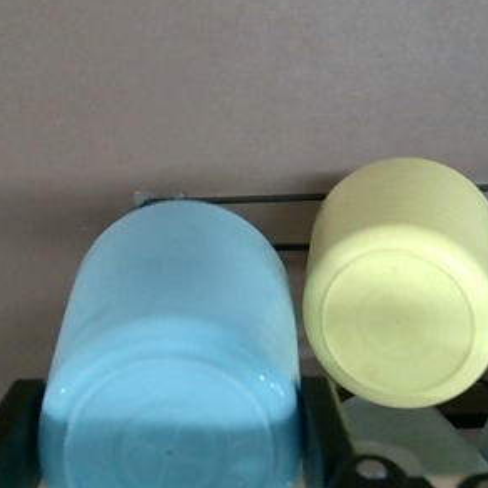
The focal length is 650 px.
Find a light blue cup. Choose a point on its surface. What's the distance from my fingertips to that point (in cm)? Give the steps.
Where the fingertips would meet: at (173, 405), depth: about 16.4 cm
Light blue cup: at (169, 437), depth: about 13.4 cm
Forward = object depth - fingertip depth = 13.4 - 16.4 = -3.0 cm
Right of the fingertips: about 0.1 cm
Down from the fingertips: about -0.5 cm
Straight-line distance = sqrt(forward^2 + right^2 + down^2) = sqrt((-3.0)^2 + 0.1^2 + (-0.5)^2) = 3.0 cm
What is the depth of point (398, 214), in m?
0.20
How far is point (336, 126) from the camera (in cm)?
34.6
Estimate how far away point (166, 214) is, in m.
0.19
